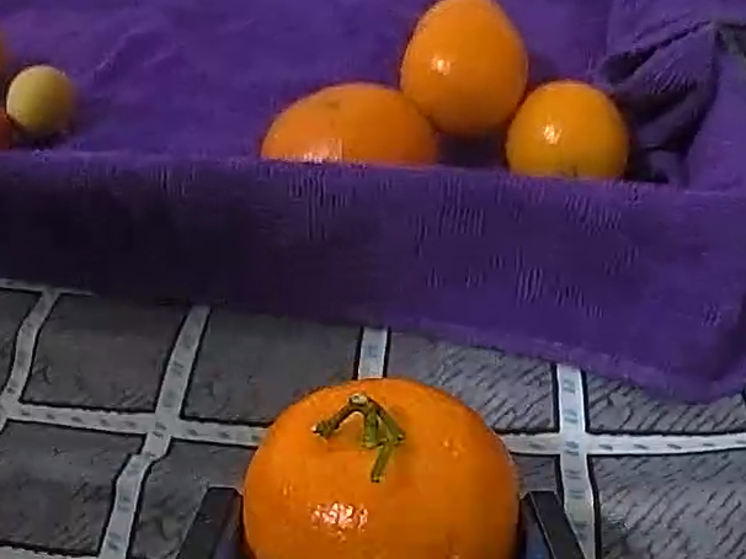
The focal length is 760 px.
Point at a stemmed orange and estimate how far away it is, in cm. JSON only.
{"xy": [379, 527], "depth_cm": 9.8}
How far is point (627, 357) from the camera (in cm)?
15.4
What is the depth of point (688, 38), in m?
0.184
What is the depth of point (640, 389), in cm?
15.3
